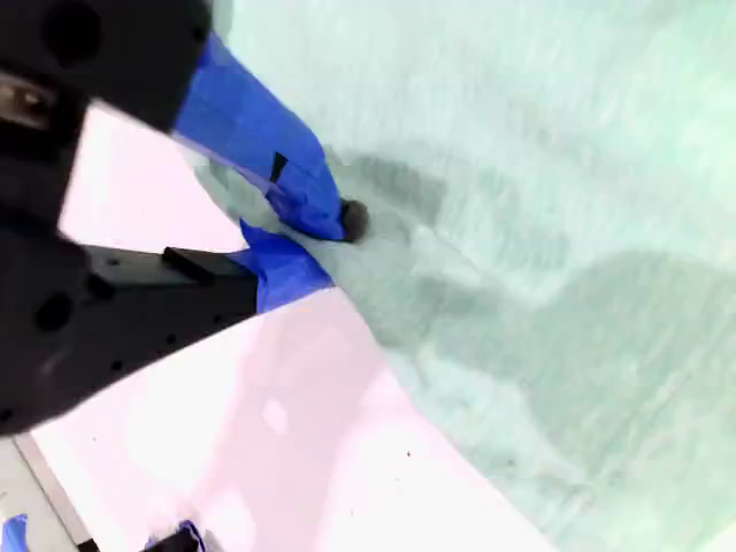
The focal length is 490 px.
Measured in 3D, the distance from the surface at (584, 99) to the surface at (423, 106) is 37 millimeters.
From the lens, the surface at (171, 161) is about 206 millimeters away.
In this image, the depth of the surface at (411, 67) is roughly 121 millimeters.
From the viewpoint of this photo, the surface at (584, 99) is 98 millimeters away.
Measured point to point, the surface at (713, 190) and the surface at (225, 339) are 167 millimeters apart.
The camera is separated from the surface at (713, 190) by 87 millimeters.
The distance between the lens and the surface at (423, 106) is 119 millimeters.
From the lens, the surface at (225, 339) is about 194 millimeters away.
